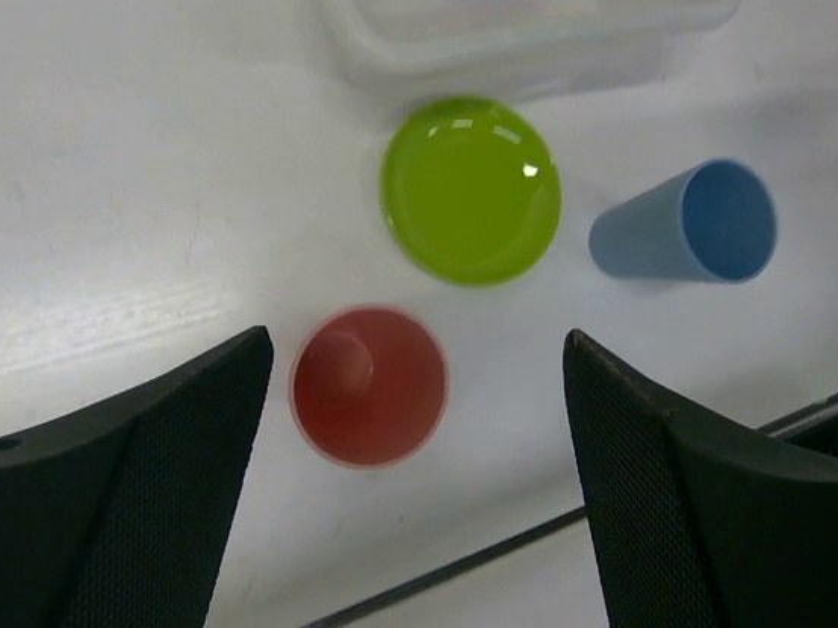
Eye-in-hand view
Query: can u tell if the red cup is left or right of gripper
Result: Left.
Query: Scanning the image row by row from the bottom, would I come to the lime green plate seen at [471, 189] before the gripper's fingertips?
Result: No.
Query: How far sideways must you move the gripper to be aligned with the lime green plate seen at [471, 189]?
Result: Right: 3.1 cm.
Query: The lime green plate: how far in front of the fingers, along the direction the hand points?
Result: About 26.8 cm.
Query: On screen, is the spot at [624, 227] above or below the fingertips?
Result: Above.
